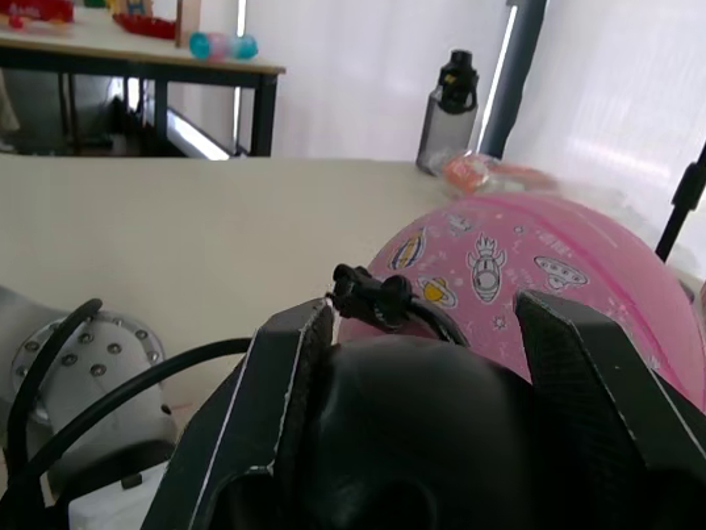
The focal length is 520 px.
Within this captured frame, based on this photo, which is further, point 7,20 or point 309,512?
point 7,20

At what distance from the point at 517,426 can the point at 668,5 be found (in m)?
0.981

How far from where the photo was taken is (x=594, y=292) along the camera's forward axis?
186 millimetres

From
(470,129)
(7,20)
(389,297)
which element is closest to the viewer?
(389,297)

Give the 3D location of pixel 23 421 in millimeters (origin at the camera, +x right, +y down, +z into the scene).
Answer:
(-131, 62, 203)

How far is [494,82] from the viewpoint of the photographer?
3.538ft

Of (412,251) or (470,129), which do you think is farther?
(470,129)

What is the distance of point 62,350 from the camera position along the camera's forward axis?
0.726 feet

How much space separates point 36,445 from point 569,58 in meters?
1.032

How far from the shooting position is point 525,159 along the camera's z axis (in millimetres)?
1054

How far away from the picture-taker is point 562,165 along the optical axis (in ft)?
3.215

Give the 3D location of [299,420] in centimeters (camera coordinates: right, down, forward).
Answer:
(-0.7, 2.0, 6.6)

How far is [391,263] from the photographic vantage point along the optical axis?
9.14 inches

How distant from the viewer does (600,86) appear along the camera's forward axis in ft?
2.967

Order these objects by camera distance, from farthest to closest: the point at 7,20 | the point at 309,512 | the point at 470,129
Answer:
the point at 7,20
the point at 470,129
the point at 309,512

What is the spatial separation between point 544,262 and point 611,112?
839 mm

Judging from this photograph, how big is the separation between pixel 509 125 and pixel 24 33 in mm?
1193

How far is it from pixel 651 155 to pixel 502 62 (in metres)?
0.377

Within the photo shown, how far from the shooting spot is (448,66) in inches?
34.46

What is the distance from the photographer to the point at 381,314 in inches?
6.85

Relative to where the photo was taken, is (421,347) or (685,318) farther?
(685,318)

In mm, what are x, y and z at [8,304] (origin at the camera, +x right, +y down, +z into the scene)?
(-147, 17, 219)

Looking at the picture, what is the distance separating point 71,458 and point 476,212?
195mm
